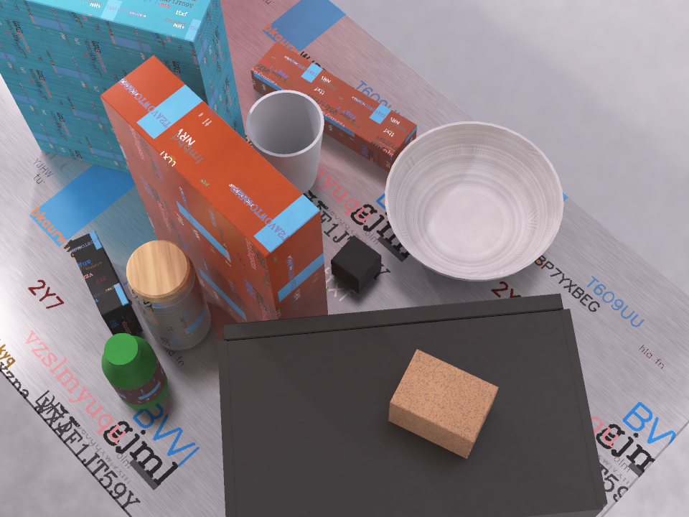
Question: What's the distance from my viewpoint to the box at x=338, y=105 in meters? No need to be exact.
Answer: around 1.13 m

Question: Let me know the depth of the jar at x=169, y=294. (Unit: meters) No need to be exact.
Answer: around 0.94 m

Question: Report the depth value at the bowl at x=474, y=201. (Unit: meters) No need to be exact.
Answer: around 1.12 m

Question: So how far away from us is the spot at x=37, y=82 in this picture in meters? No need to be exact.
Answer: around 1.02 m

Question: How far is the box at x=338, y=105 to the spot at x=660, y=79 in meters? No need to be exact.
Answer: around 0.47 m

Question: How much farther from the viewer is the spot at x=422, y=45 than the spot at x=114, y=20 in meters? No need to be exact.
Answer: around 0.88 m

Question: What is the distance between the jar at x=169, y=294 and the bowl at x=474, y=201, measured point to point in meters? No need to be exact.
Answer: around 0.35 m

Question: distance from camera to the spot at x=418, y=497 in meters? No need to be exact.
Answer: around 0.81 m

